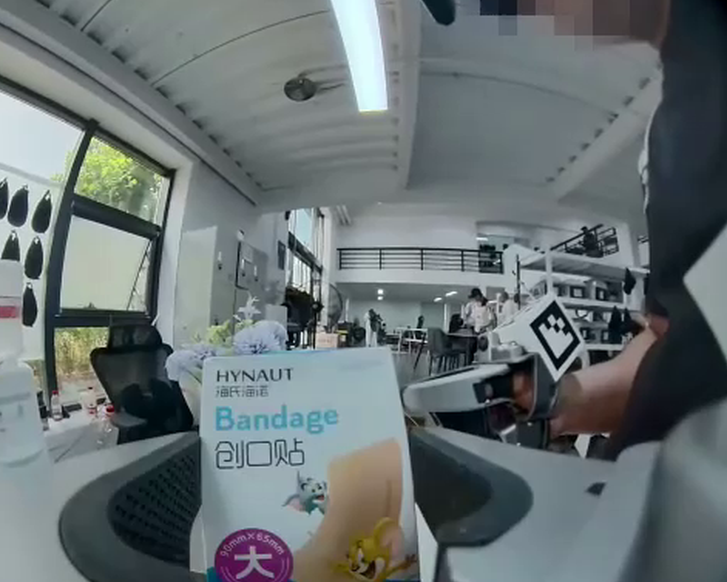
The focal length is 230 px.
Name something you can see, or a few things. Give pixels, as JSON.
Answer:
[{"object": "package", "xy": [314, 494]}]

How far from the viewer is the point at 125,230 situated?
131.3 cm

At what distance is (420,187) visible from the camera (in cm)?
272.7

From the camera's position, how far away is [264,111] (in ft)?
5.587

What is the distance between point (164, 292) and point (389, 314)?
17.015ft

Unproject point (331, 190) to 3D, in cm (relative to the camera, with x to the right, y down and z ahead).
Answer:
(-37.0, -127.4, 286.3)

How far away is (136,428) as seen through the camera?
17.90 inches

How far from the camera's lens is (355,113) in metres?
1.840

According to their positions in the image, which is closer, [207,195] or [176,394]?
[176,394]

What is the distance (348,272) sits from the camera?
5.722 metres

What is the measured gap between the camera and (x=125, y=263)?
1351 millimetres

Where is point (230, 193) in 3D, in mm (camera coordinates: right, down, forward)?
(-1514, -1221, 2420)

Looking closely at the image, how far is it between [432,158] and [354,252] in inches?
137.06

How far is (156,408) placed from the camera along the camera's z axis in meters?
0.833

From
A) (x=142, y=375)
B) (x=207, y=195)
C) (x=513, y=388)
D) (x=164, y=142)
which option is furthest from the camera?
(x=207, y=195)

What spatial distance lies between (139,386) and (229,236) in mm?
1375

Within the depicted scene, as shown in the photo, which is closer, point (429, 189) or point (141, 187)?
point (141, 187)

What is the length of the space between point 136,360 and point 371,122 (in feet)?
8.472
